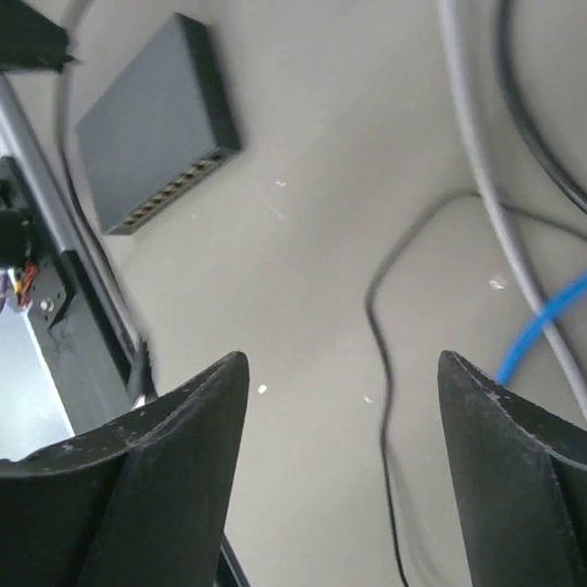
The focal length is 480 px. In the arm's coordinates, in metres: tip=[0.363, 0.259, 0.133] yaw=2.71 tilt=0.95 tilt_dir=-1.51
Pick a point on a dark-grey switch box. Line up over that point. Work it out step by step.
Dark-grey switch box: pixel (157, 131)
Spot straight below the gripper: (471, 322)
Offset right in the image: about -0.228 m
Offset up in the image: about 0.124 m
Image right, in the arm's axes = (cos(yaw), sin(yaw)) = (cos(2.71), sin(2.71)) = (-0.908, 0.418)
Image up, in the arm's axes = (-sin(yaw), cos(yaw)) = (-0.418, -0.908)
Move = offset right * image right + offset up * image up = -0.228 * (-0.908, 0.418) + 0.124 * (-0.418, -0.908) = (0.155, -0.208) m
Target = tip + move = (0.363, 0.259) + (0.155, -0.208) = (0.518, 0.051) m
Length of the move = sqrt(0.155^2 + (-0.208)^2) = 0.259 m
Lined up already (within 0.02 m)? 0.259 >= 0.02, so no
